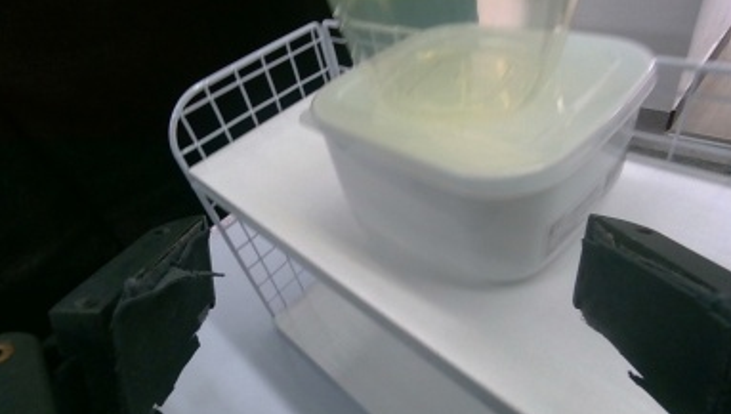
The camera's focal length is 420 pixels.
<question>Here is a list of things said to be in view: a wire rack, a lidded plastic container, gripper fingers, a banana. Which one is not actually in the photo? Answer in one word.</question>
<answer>Banana</answer>
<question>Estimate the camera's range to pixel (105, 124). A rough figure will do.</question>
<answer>~107 cm</answer>
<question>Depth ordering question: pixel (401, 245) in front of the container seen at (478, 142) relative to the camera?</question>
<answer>nope</answer>
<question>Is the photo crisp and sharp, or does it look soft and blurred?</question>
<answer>Soft and blurred</answer>
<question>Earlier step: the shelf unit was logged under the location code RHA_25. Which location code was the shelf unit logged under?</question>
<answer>The shelf unit was logged under the location code RHA_25.</answer>
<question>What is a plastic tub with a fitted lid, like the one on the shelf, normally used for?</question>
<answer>Storing food or small items</answer>
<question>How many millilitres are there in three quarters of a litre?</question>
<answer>There are 750 millilitres in three quarters of a litre.</answer>
